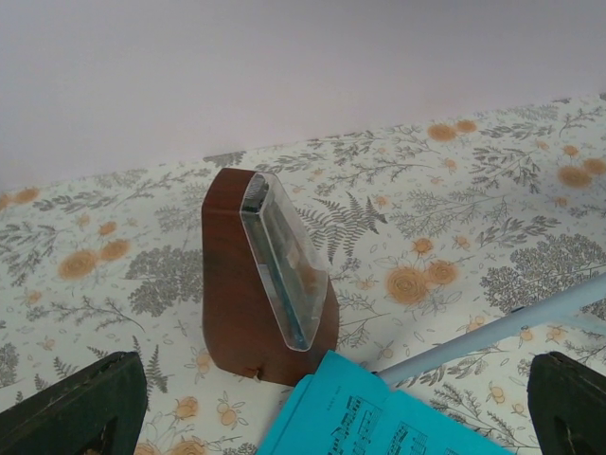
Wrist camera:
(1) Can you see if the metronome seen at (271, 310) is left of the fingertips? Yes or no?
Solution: yes
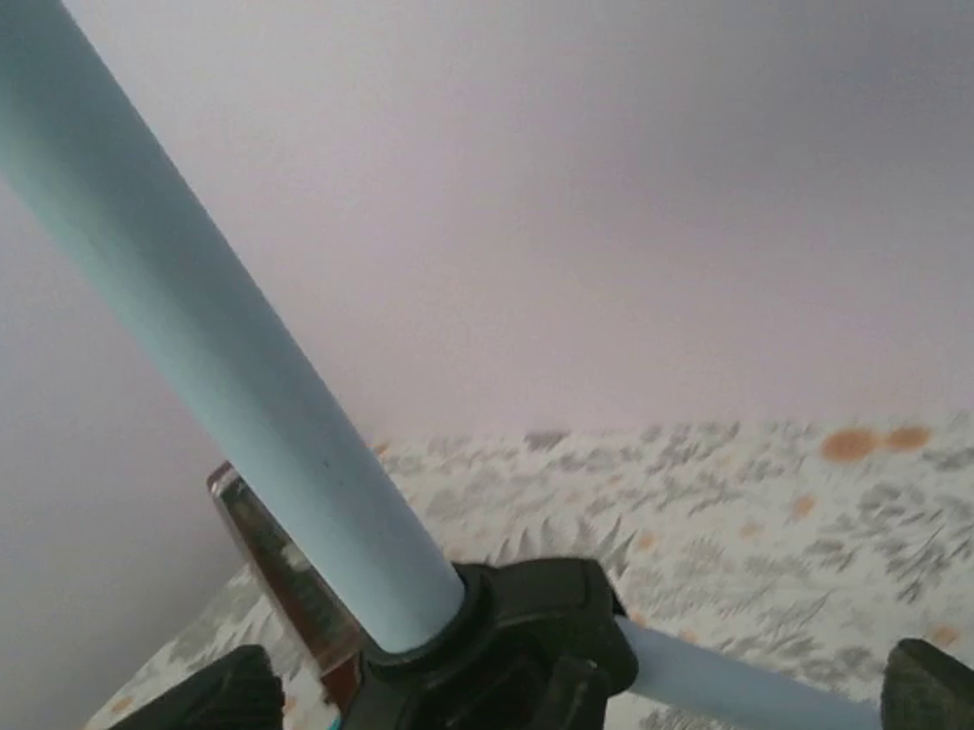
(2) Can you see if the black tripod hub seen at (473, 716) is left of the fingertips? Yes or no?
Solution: yes
